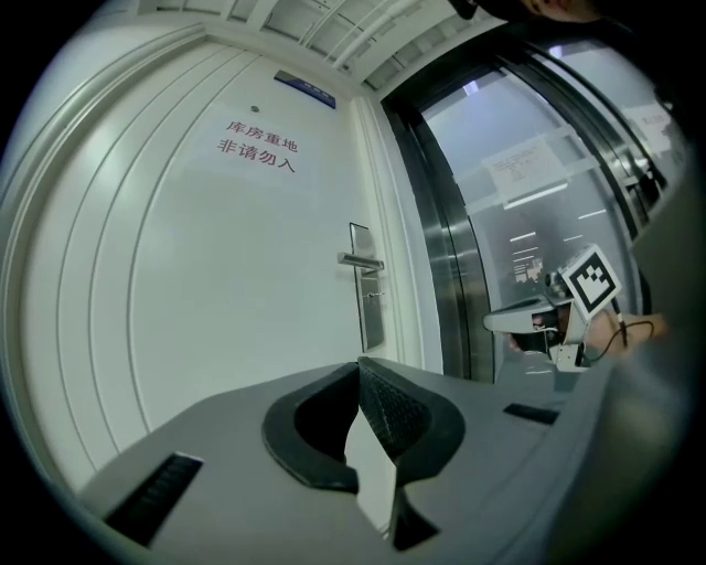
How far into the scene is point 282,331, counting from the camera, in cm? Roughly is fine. 27
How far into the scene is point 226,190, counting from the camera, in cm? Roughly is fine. 24
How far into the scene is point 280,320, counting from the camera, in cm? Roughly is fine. 28
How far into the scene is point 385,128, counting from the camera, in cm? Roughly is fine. 76
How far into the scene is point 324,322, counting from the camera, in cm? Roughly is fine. 33
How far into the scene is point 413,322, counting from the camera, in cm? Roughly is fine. 46
